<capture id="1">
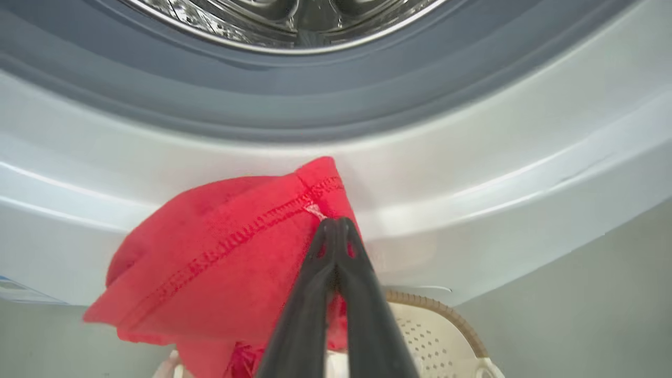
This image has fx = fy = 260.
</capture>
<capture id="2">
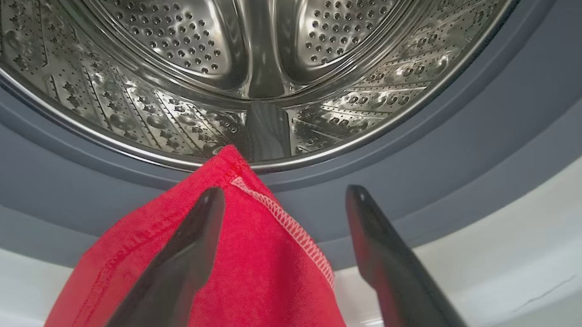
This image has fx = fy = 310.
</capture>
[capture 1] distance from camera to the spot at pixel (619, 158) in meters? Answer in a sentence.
That's 0.121 m.

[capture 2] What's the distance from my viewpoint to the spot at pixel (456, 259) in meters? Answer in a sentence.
I'd say 0.169 m.

